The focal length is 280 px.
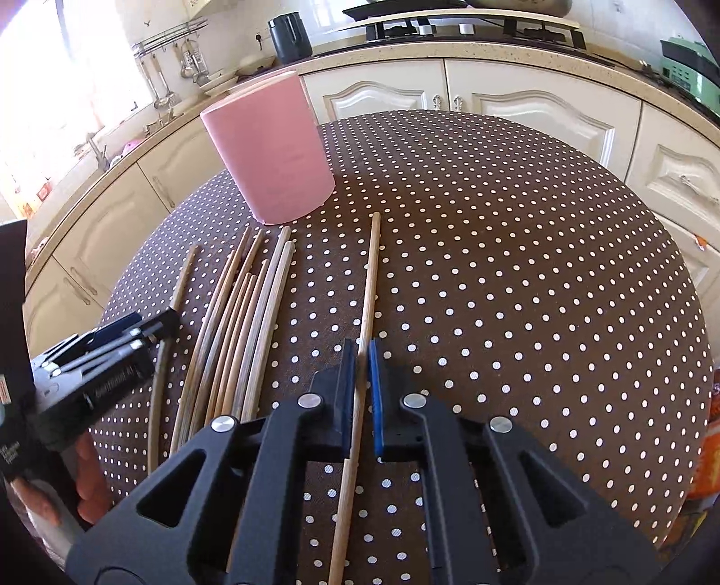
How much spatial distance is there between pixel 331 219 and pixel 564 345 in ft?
0.587

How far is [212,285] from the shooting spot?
0.195 metres

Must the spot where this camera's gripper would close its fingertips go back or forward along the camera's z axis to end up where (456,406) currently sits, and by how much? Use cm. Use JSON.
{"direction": "back", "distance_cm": 2.3}

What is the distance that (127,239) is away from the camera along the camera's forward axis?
0.678 m

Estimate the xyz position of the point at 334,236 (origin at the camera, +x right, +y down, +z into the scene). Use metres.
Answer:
(-0.020, -0.030, 0.196)

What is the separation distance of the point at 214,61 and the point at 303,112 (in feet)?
5.281

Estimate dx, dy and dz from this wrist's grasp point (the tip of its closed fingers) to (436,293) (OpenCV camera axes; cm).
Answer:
(3.9, -2.8, 1.7)

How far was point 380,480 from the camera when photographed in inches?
3.65

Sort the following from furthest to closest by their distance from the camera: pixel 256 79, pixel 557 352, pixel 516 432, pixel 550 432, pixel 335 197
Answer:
pixel 256 79 > pixel 335 197 > pixel 557 352 > pixel 550 432 > pixel 516 432

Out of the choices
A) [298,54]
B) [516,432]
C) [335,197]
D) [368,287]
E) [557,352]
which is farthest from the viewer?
[298,54]

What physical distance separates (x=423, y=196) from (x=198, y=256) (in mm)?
206

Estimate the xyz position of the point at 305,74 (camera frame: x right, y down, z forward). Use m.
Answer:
(-0.155, -0.559, 0.601)

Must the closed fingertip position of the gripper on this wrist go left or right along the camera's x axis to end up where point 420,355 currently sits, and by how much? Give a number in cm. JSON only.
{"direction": "right", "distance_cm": 2.7}

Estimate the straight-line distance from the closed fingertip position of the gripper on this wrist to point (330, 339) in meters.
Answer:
0.023

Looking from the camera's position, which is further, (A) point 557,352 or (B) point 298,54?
(B) point 298,54

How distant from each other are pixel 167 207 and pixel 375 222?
936 mm

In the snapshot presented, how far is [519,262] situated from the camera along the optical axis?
0.477ft

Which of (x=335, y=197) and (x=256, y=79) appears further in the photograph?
(x=256, y=79)

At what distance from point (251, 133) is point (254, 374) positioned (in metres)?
0.156

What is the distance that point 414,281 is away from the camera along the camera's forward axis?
0.509 ft

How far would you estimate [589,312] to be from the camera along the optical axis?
0.370ft

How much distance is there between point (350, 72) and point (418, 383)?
696 mm

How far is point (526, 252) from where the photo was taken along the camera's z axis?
0.148m

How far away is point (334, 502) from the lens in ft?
0.293

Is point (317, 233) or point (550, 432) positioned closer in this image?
point (550, 432)

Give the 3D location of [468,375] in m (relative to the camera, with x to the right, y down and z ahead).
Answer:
(0.048, 0.045, 0.114)

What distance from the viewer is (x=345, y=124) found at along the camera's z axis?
348 millimetres
